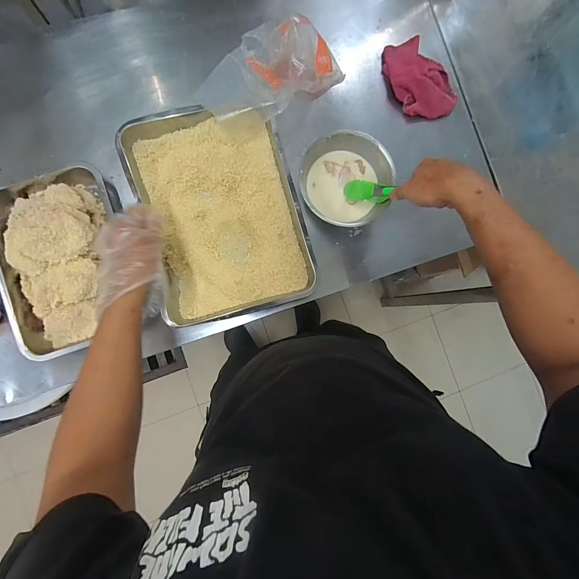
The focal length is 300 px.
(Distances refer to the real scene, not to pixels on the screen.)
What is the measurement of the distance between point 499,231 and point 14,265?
71.4 centimetres

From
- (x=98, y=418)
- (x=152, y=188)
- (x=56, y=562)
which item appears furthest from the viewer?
(x=152, y=188)

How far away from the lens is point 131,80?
0.600m

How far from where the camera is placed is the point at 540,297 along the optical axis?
0.304 metres

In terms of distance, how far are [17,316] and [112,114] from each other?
0.416 m

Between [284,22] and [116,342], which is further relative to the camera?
[284,22]

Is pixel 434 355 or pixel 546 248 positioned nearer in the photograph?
pixel 546 248

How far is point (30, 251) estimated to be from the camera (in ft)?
1.641

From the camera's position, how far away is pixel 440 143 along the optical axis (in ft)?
2.100

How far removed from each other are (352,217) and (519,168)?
1.341ft

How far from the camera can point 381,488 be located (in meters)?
0.196

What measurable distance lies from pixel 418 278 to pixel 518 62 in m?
0.820

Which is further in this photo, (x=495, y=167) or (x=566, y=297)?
(x=495, y=167)

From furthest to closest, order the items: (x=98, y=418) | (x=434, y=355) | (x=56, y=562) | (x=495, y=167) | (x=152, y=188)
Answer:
(x=434, y=355), (x=495, y=167), (x=152, y=188), (x=98, y=418), (x=56, y=562)

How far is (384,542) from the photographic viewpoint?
171 millimetres

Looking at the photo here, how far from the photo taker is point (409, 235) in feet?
2.024

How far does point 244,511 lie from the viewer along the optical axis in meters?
0.197

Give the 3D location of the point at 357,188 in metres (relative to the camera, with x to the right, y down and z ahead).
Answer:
(0.122, -0.181, 0.540)

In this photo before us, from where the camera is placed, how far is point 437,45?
25.20 inches

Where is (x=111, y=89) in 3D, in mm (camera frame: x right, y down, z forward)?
(-348, -391, 589)

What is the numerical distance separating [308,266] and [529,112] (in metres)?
0.631

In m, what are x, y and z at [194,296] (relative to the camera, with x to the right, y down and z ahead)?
(-0.179, 0.013, 0.567)

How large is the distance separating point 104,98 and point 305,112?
0.394m
